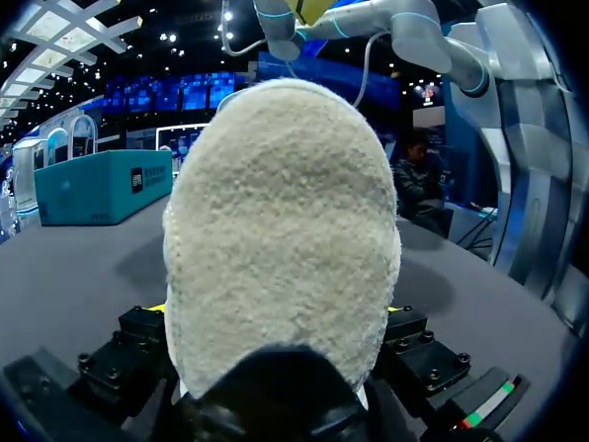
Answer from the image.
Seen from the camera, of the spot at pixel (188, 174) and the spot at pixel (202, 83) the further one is the spot at pixel (202, 83).
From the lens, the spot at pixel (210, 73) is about 3.59 meters away.
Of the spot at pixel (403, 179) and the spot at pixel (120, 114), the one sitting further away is the spot at pixel (120, 114).
